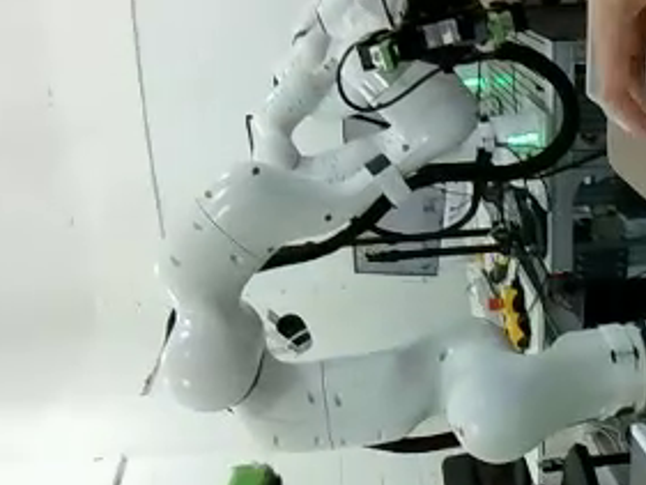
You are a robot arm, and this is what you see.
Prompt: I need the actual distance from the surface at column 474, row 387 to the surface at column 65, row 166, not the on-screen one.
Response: 453 centimetres

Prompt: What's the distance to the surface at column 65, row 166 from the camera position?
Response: 502 centimetres

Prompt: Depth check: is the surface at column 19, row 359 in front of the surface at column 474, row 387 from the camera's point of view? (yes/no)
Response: no

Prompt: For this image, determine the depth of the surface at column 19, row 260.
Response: 525 centimetres

